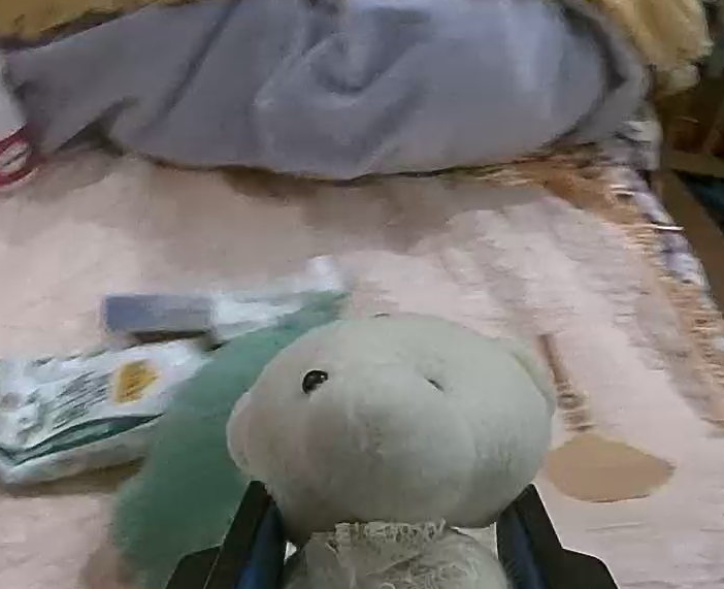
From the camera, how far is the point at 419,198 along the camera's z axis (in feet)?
1.368

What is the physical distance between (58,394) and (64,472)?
1.75 inches

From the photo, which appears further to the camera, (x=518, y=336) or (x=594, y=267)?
(x=594, y=267)

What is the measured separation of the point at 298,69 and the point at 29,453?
0.253 metres

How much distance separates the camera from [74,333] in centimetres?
33.7

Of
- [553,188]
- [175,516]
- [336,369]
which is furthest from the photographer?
[553,188]

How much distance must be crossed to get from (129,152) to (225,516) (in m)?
0.315

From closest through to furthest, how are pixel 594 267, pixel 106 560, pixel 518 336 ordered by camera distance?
1. pixel 106 560
2. pixel 518 336
3. pixel 594 267

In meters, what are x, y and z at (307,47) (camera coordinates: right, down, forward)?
(-0.034, -0.150, 0.365)

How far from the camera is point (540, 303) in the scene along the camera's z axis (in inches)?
13.58

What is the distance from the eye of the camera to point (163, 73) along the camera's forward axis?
398mm

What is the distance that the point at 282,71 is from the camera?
0.363 meters

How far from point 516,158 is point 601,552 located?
283 millimetres

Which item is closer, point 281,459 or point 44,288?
point 281,459

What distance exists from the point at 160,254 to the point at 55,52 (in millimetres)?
176

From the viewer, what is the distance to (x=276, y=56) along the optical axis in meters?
0.372

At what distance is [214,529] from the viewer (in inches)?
8.64

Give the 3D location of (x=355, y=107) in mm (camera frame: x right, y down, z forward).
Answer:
(-4, -107, 355)

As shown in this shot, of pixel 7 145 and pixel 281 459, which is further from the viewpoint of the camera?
pixel 7 145

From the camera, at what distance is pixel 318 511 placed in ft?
0.330

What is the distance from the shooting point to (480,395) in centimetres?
10.6

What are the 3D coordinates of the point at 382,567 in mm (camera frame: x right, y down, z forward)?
(3, 42, 92)

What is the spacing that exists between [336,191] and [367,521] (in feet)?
1.142
